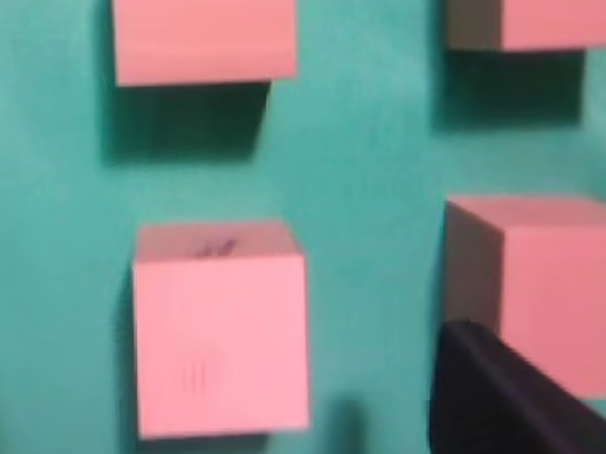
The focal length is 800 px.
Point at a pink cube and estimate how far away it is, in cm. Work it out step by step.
Location: (218, 288)
Opposite edges: (217, 224), (224, 433)
Size in the image = sqrt((224 - 217)^2 + (433 - 224)^2) = 209 px
Real size: about 3.9 cm
Depth = focal length * real size / size in the image = 800 * 3.9 / 209 = 14.9 cm
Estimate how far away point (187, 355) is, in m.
0.140
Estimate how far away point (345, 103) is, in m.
0.165
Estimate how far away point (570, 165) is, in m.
0.169
